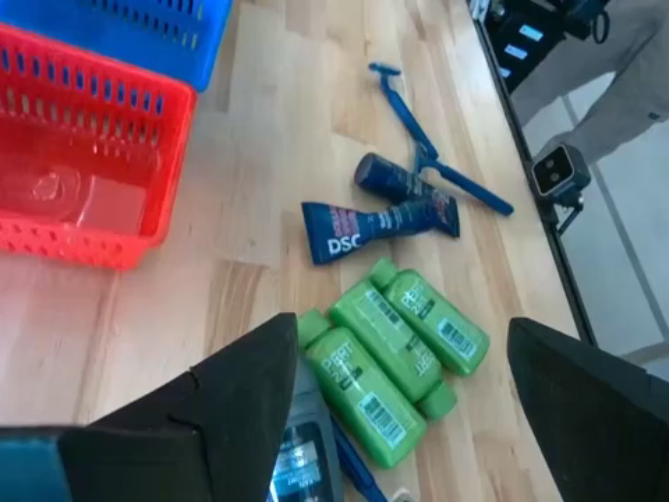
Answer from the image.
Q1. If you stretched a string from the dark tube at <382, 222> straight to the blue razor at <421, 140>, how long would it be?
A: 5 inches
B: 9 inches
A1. A: 5 inches

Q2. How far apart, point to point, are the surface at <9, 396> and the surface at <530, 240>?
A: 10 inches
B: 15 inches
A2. B: 15 inches

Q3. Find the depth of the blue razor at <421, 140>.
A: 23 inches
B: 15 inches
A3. B: 15 inches

